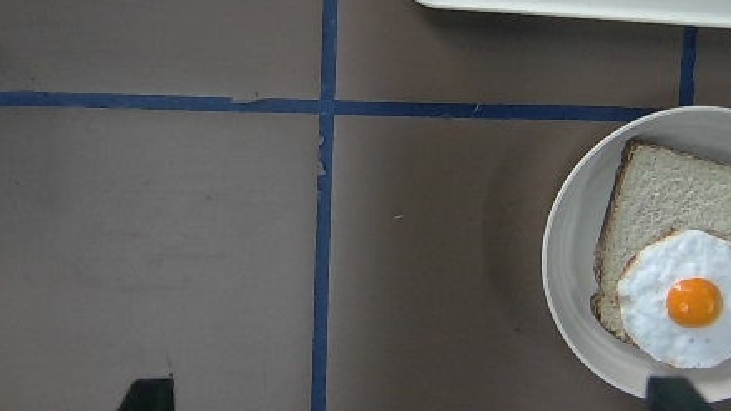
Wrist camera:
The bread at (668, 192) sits 39.5 centimetres from the gripper's fingertips.
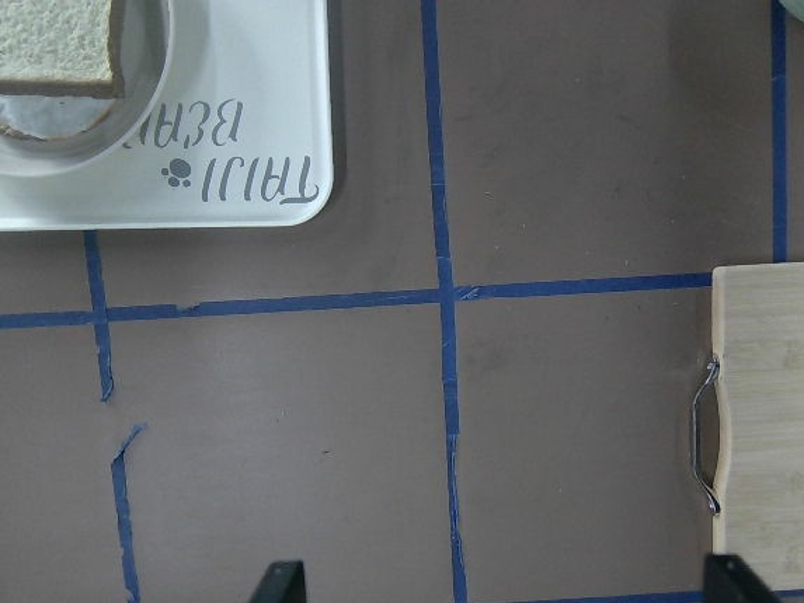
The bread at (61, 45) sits 40.7 centimetres from the gripper's fingertips.
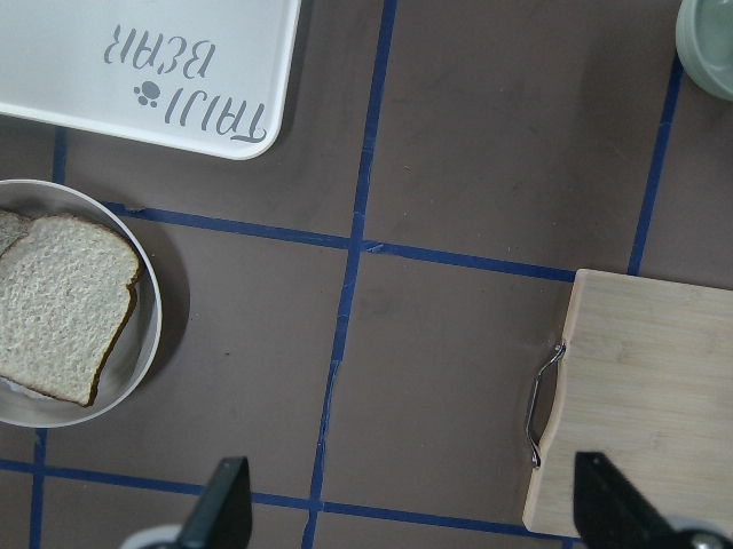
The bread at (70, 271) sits 35.7 centimetres from the gripper's fingertips.
